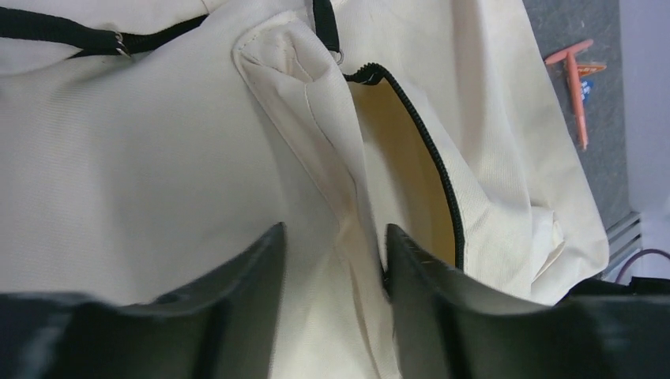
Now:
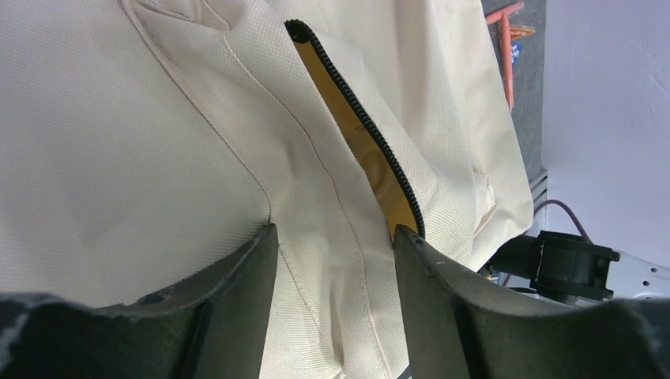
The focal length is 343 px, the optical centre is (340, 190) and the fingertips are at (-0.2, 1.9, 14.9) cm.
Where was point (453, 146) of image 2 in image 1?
[510, 174]
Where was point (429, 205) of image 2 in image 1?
[475, 226]
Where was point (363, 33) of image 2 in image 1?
[426, 77]
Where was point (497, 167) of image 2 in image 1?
[564, 202]
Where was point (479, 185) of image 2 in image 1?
[543, 219]
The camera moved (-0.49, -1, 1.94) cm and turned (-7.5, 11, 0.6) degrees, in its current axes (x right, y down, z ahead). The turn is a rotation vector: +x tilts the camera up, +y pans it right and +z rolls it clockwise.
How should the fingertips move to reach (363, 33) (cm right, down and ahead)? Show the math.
Same point in image 1: (426, 77)
Lens distortion: small
Corrected for the turn = (426, 77) rotated by (7.5, -11, -0.6) degrees = (360, 28)
Disparity in y = 28 − 33 = -5 px, too small to triangulate
Estimated depth ≈ 16.5 cm
Right of the camera = (x − centre x) × depth ÷ focal length = (363 − 340) × 16.5 ÷ 343 = 1.1 cm
Down from the camera = (y − centre y) × depth ÷ focal length = (33 − 190) × 16.5 ÷ 343 = -7.6 cm
From the fingertips = (right, down, depth) − fingertips = (1.1, -7.6, 16.5) − (-0.2, 1.9, 14.9) = (1.3, -9.5, 1.6) cm
Between the fingers? no
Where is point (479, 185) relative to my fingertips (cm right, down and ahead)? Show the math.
Same point in image 1: (543, 219)
Lens distortion: small
Corrected for the turn = (543, 219) rotated by (7.5, -11, -0.6) degrees = (462, 172)
Disparity in x = 462 − 479 = -17 px
Pixels from centre = 462 − 340 = 122 px
Depth = (focal length × move right − pixels from centre × move ahead) ÷ disparity = (343 × (-0.49) − 122 × 1.94) ÷ (-17) = (-168.07 − 236.68) ÷ (-17) = -404.75 ÷ (-17) = 23.8 cm
Right of the camera = (x − centre x) × depth ÷ focal length = (479 − 340) × 23.8 ÷ 343 = 9.6 cm
Down from the camera = (y − centre y) × depth ÷ focal length = (185 − 190) × 23.8 ÷ 343 = -0.3 cm
From the fingertips = (right, down, depth) − fingertips = (9.6, -0.3, 23.8) − (-0.2, 1.9, 14.9) = (9.8, -2.2, 8.9) cm
Between the fingers? no
